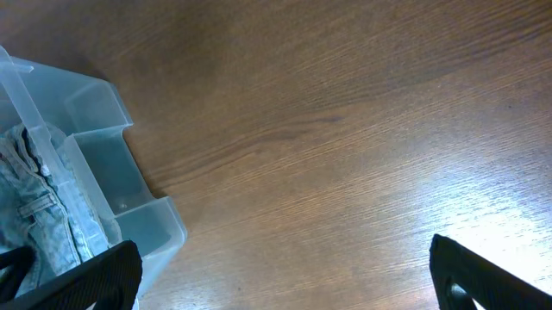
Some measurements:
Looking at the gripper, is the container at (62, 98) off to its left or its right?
left
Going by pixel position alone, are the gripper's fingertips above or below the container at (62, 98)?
Below.
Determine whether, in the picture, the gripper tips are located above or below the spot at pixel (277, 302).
Above.
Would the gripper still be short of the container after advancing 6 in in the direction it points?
Yes.
